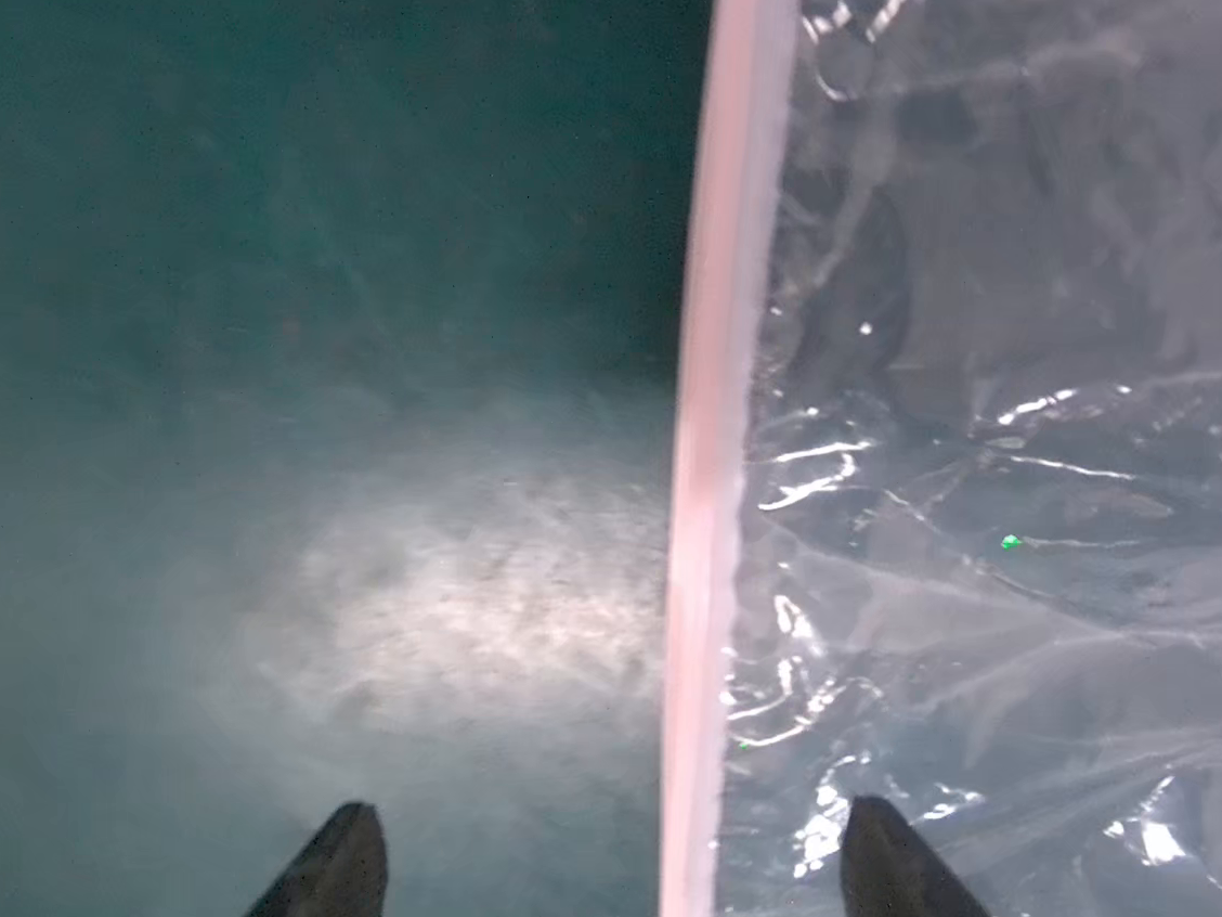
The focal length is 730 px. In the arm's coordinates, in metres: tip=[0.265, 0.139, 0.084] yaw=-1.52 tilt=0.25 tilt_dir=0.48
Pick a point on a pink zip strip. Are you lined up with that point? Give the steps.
Pink zip strip: pixel (714, 472)
Going straight down, the gripper lands at: (642, 588)
Gap right in the image ≈ 0.014 m
Gap up in the image ≈ 0.028 m
Image right, in the arm's axes = (cos(yaw), sin(yaw)) = (cos(-1.52), sin(-1.52)) = (0.051, -0.999)
Image up, in the arm's axes = (-sin(yaw), cos(yaw)) = (0.999, 0.051)
Move = gap right * image right + gap up * image up = 0.014 * (0.051, -0.999) + 0.028 * (0.999, 0.051) = (0.029, -0.013) m
Target = tip + move = (0.265, 0.139) + (0.029, -0.013) = (0.294, 0.126) m
Distance to move = sqrt(0.029^2 + (-0.013)^2) = 0.032 m
Lined up (within 0.02 m)? 0.032 >= 0.02, so no
